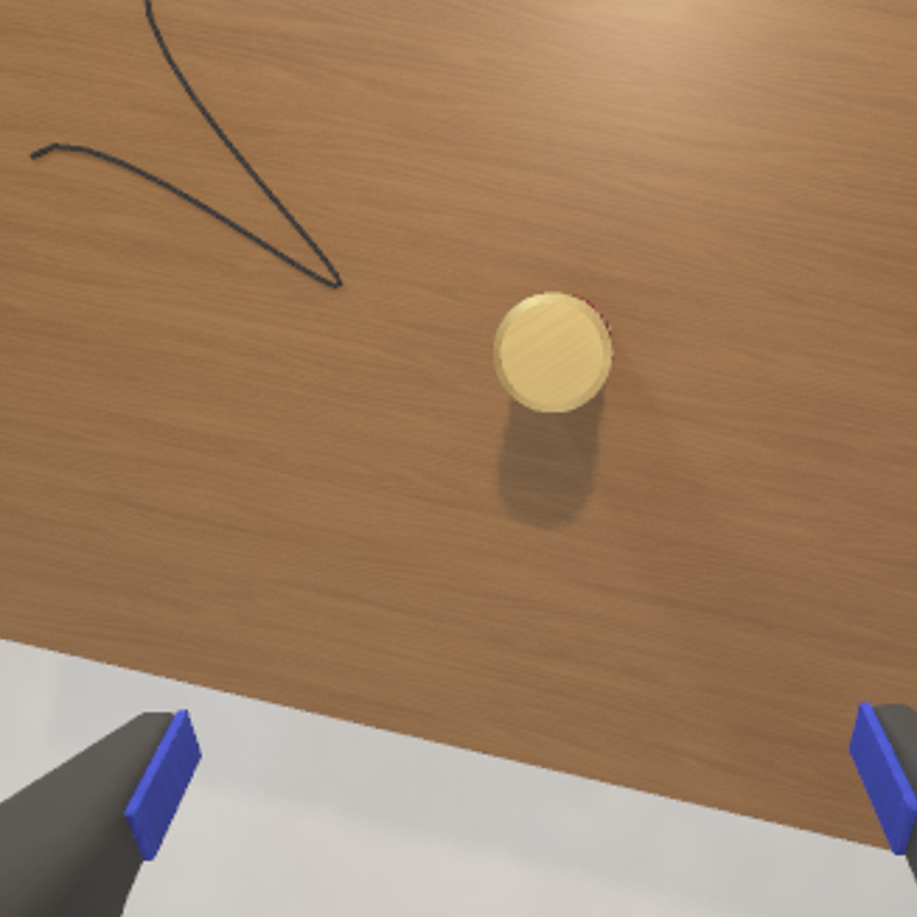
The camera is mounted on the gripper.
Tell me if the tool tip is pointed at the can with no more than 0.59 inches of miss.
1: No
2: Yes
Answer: 1
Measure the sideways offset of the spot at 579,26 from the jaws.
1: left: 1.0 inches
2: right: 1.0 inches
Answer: 2
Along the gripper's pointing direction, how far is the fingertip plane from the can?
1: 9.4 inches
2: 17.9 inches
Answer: 1
